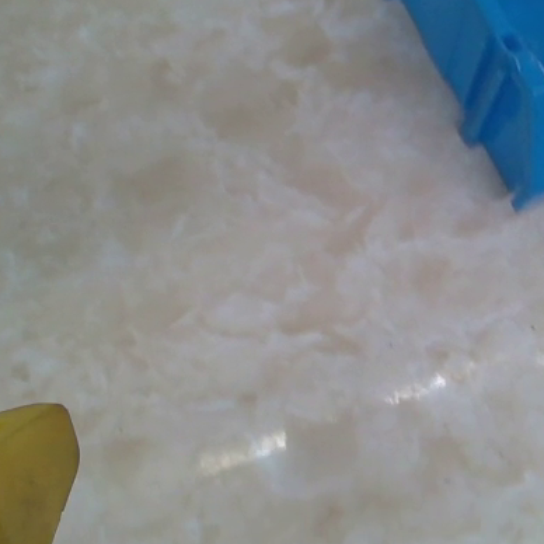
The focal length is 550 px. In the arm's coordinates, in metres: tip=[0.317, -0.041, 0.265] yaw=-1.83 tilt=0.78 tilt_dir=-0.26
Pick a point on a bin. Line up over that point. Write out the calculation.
Bin: pixel (464, 21)
Going straight down, the gripper lands at: (346, 424)
Gap right in the picture ≈ 0.068 m
Gap up in the picture ≈ 0.222 m
Picture right, in the arm's axes = (cos(yaw), sin(yaw)) = (cos(-1.83), sin(-1.83)) = (-0.256, -0.967)
Picture up, in the arm's axes = (-sin(yaw), cos(yaw)) = (0.967, -0.256)
Move = gap right * picture right + gap up * picture up = 0.068 * (-0.256, -0.967) + 0.222 * (0.967, -0.256) = (0.197, -0.123) m
Goal = tip + move = (0.317, -0.041) + (0.197, -0.123) = (0.514, -0.164) m
Length of the move = sqrt(0.197^2 + (-0.123)^2) = 0.232 m
Lined up to begin with (within 0.02 m)? 0.232 >= 0.02, so no
